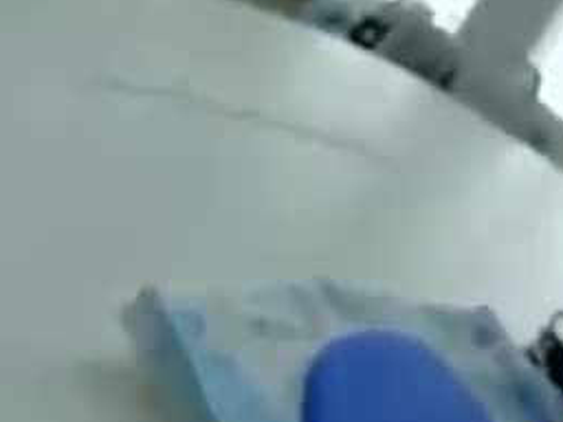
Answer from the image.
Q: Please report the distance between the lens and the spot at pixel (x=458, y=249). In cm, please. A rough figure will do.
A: It's about 37 cm away.
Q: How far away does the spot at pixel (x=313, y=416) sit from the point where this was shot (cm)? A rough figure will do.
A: 15 cm, roughly.
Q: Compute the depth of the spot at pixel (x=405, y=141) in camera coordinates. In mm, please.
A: About 544 mm.
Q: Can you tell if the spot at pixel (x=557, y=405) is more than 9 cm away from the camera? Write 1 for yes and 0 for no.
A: 1
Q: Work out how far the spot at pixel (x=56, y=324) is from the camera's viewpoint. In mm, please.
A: 144 mm, roughly.
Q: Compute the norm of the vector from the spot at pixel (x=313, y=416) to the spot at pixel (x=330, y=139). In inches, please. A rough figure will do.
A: Straight line: 12 in.
